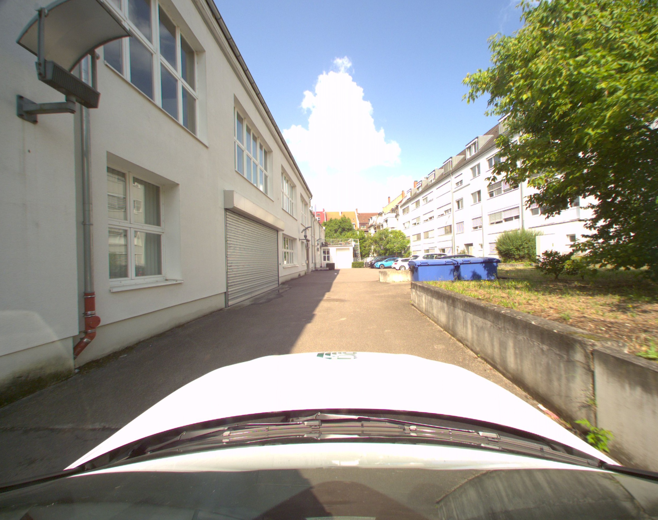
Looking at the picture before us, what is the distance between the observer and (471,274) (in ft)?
26.1

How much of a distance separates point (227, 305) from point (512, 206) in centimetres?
892

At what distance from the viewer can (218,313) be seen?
719 centimetres

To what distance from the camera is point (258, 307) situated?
7.99m

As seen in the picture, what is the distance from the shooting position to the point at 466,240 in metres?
31.0

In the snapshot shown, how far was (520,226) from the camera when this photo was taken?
2255cm

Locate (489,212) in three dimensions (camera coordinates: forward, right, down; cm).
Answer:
(2678, 1694, -491)

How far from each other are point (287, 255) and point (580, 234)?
15.4 meters

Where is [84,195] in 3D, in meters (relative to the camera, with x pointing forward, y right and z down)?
(3.62, -3.67, -0.91)

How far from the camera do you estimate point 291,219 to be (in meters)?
18.4

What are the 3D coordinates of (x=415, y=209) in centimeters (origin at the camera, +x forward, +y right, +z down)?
(4693, 1563, -931)

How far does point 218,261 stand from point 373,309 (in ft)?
16.2

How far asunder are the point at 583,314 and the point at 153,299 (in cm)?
700

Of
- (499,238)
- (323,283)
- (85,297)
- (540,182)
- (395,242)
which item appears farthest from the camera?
(395,242)

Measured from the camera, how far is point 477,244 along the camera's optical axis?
2899 cm

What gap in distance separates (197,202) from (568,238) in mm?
9824

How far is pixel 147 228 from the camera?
5.38 m

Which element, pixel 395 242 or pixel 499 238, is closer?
pixel 499 238

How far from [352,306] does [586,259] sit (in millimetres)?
5332

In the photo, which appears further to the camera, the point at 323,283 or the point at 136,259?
the point at 323,283

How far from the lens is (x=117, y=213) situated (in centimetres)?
412

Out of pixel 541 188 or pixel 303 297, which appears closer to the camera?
pixel 541 188

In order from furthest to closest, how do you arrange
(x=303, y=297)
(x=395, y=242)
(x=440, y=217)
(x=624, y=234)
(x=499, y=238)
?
(x=395, y=242)
(x=440, y=217)
(x=499, y=238)
(x=303, y=297)
(x=624, y=234)
